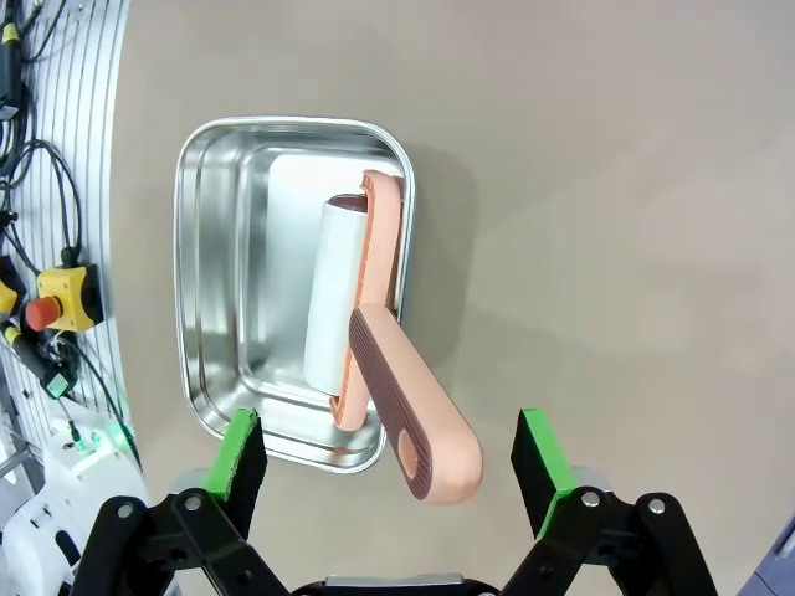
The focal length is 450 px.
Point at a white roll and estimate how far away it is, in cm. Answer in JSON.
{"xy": [333, 292], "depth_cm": 22.3}
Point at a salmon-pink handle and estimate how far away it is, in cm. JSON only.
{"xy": [410, 397], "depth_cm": 13.3}
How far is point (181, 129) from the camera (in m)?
0.263
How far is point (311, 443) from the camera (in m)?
0.255
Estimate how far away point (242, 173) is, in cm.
25.5
